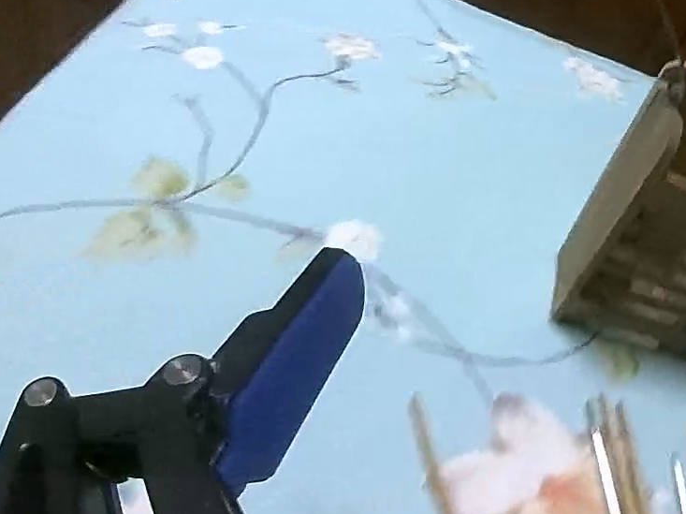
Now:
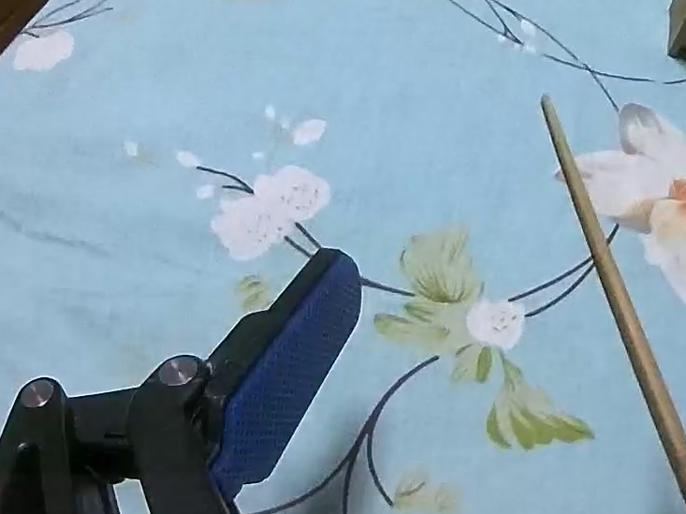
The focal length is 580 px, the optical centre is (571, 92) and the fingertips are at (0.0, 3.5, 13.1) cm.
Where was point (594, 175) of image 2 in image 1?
[462, 483]
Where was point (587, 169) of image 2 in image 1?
[454, 477]
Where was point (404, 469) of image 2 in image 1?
out of view
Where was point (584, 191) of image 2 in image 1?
[451, 501]
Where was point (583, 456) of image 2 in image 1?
out of view
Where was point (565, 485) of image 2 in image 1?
out of view
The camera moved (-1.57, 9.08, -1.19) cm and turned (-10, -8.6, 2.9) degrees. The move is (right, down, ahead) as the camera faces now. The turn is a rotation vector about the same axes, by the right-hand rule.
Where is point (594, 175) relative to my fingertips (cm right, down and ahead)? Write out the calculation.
Same point in image 1: (462, 483)
Lens distortion: too large to triangulate
Depth by eye ≈ 23.7 cm
Right of the camera = (x − centre x) × depth ÷ focal length = (594 − 571) × 23.7 ÷ 580 = 0.9 cm
Down from the camera = (y − centre y) × depth ÷ focal length = (175 − 92) × 23.7 ÷ 580 = 3.4 cm
From the fingertips = (right, down, depth) − fingertips = (0.9, 3.4, 23.7) − (0.0, 3.5, 13.1) = (0.9, -0.1, 10.6) cm
Would the fingertips close on that exact spot? no
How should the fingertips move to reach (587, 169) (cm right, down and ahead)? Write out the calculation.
Same point in image 1: (454, 477)
Lens distortion: too large to triangulate
Depth by eye ≈ 23.8 cm
Right of the camera = (x − centre x) × depth ÷ focal length = (587 − 571) × 23.8 ÷ 580 = 0.7 cm
Down from the camera = (y − centre y) × depth ÷ focal length = (169 − 92) × 23.8 ÷ 580 = 3.2 cm
From the fingertips = (right, down, depth) − fingertips = (0.7, 3.2, 23.8) − (0.0, 3.5, 13.1) = (0.7, -0.3, 10.7) cm
Would the fingertips close on that exact spot? no
